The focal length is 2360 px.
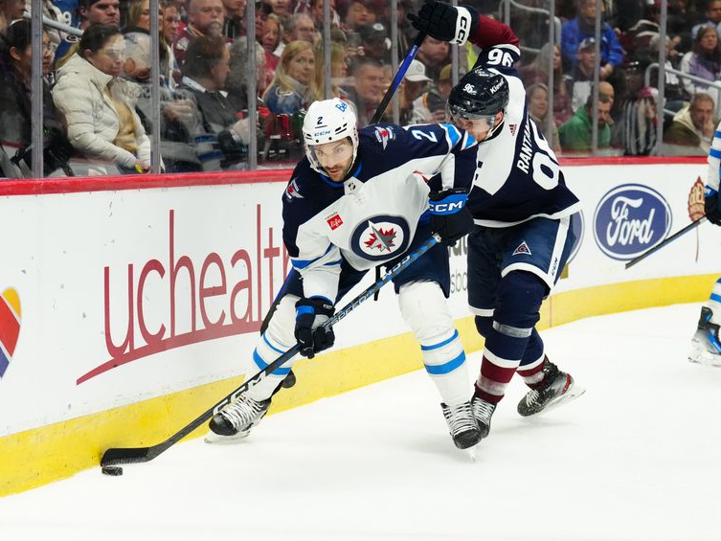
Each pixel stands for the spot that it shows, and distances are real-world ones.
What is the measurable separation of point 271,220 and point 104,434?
195 centimetres

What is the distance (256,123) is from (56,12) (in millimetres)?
2284

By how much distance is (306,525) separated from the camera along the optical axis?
570cm

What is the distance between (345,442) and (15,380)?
1647 millimetres

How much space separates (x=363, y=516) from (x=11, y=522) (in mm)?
862

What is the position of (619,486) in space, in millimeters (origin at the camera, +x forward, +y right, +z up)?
(6417, 706, -589)

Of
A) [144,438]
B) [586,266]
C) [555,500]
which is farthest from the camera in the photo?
[586,266]

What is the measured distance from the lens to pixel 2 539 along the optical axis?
17.8 ft

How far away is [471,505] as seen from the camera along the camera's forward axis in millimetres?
6042

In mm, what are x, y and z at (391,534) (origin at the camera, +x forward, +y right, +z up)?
(5523, 72, -619)

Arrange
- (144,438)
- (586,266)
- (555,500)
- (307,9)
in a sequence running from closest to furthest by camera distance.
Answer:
(555,500), (144,438), (307,9), (586,266)

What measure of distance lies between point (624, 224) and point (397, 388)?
4605 millimetres

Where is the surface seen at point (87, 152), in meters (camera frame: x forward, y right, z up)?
(7.40, -0.86, 0.37)

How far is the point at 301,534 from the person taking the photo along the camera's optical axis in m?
5.54

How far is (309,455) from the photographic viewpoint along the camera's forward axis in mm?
7231

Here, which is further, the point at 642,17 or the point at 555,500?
the point at 642,17

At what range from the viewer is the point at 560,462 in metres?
6.98

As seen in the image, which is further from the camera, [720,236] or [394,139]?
[720,236]

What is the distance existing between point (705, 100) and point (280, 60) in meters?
6.63

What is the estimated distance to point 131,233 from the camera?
23.4ft

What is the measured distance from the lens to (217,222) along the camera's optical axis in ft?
26.4

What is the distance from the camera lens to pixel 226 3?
8.94 m

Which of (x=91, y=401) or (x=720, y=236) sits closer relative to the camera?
(x=91, y=401)
